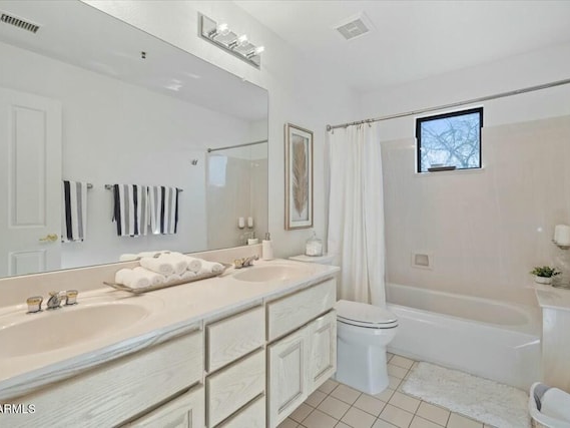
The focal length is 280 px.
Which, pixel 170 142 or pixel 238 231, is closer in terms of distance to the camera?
pixel 170 142

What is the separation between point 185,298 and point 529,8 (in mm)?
2684

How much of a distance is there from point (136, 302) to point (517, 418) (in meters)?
2.11

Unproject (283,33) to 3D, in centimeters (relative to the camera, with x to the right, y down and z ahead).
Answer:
(-1, -134, 210)

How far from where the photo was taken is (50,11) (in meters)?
1.10

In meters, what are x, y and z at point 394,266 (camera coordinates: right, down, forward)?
(1.17, 0.56, 3.04)

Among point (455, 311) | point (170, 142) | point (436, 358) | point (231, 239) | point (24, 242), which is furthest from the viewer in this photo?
point (455, 311)

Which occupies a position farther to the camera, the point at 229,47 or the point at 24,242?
the point at 229,47

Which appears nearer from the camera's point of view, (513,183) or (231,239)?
(231,239)

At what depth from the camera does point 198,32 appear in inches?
62.4

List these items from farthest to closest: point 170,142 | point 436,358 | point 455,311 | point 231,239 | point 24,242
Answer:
point 455,311 → point 436,358 → point 231,239 → point 170,142 → point 24,242

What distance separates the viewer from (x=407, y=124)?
2.98 metres

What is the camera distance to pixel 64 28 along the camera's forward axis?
1132 millimetres

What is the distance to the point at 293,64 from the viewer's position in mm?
2266

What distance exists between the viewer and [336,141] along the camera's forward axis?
2.59 m

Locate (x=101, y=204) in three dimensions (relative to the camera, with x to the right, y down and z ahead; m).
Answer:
(-0.80, -0.04, 1.23)

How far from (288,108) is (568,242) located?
233cm

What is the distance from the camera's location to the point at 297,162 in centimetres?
230

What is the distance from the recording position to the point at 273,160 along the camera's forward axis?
6.83 feet

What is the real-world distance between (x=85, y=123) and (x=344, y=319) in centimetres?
181

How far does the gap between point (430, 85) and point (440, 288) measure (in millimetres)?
2018

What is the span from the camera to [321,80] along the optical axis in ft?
8.45

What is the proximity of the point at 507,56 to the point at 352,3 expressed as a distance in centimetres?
163
